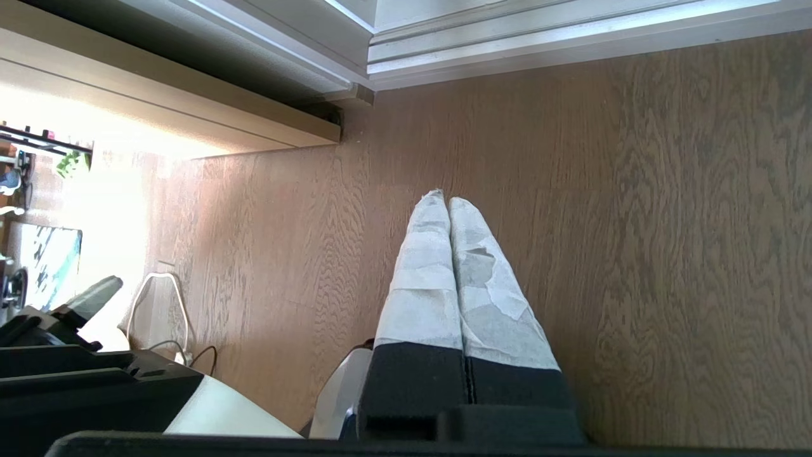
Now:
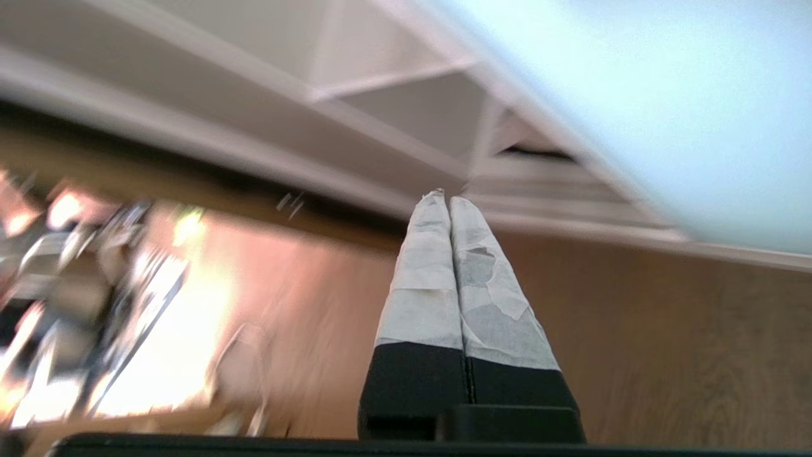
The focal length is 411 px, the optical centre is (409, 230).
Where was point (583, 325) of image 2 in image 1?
[504, 158]
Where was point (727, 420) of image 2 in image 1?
[644, 206]
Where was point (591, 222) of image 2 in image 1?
[501, 41]
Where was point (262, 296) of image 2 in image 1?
[171, 231]
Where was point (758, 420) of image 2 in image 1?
[670, 197]
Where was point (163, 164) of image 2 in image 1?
out of view
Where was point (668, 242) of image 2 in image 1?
[577, 40]
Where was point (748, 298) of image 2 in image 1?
[655, 84]
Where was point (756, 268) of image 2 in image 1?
[660, 52]
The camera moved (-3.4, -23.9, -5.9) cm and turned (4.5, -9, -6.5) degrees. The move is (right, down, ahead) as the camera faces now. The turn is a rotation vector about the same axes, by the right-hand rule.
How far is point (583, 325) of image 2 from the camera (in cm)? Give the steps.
In image 1: (504, 158)
Lens distortion: small
Without the rotation = (504, 158) rotated by (-4.5, 9, 6.5) degrees = (580, 203)
Shift in y = 203 - 325 = -122 px
Pixels from centre = 203 - 230 = -27 px
Depth = (focal length * move down - pixels from centre * move ahead) / shift = (411 * (-23.9) - (-27) * (-5.9)) / (-122) = (-9822.9 - 159.3) / (-122) = -9982.2 / (-122) = 81.8 cm
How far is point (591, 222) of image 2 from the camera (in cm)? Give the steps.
In image 1: (501, 41)
Lens distortion: small
Without the rotation = (501, 41) rotated by (-4.5, 9, 6.5) degrees = (587, 85)
Shift in y = 85 - 222 = -137 px
Pixels from centre = 85 - 230 = -145 px
Depth = (focal length * move down - pixels from centre * move ahead) / shift = (411 * (-23.9) - (-145) * (-5.9)) / (-137) = (-9822.9 - 855.5) / (-137) = -10678.4 / (-137) = 77.9 cm
